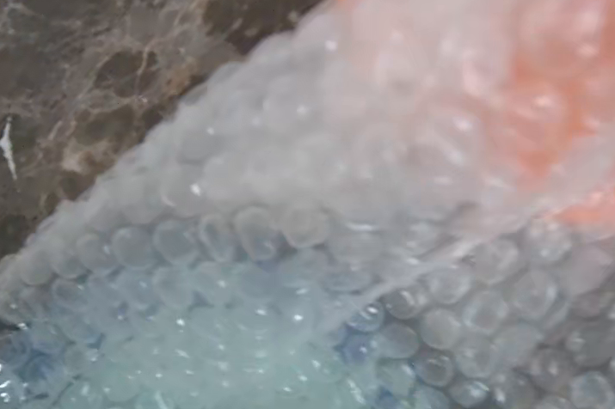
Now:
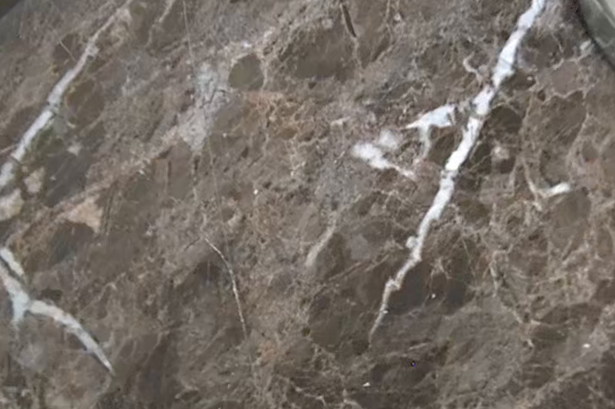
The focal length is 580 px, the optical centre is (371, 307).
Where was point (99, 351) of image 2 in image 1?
out of view
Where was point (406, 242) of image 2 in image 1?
out of view
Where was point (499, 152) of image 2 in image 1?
out of view
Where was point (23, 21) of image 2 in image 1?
out of view
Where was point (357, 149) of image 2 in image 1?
out of view
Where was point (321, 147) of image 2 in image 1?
out of view
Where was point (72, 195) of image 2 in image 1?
out of view
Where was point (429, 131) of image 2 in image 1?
out of view
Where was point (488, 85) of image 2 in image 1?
out of view
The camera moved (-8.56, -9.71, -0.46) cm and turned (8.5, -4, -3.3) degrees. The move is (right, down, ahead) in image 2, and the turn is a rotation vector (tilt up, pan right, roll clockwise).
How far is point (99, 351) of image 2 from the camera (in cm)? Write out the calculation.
In image 1: out of view, so can't triangulate
Depth by eye ≈ 21.6 cm
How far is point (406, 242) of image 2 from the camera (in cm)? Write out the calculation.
In image 1: out of view, so can't triangulate
Depth by eye ≈ 21.9 cm
